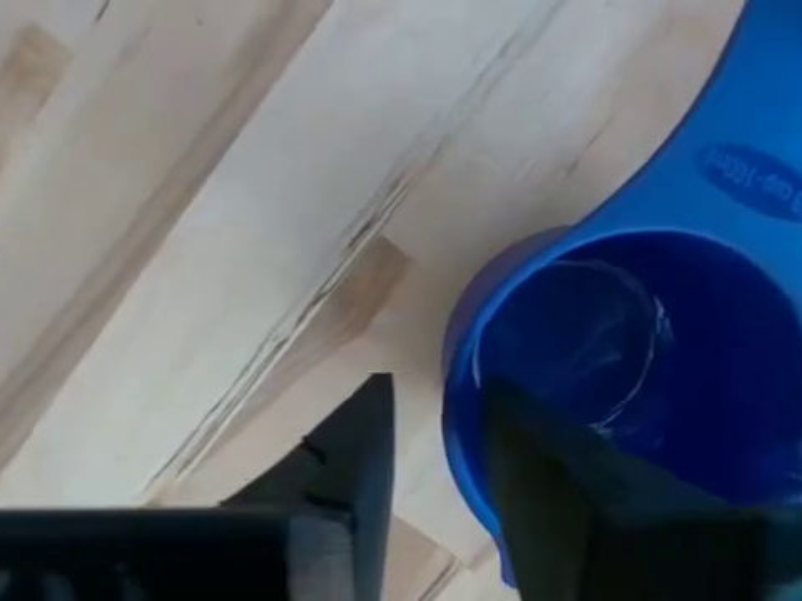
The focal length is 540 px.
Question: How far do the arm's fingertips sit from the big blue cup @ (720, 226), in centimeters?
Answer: 6.0 cm.

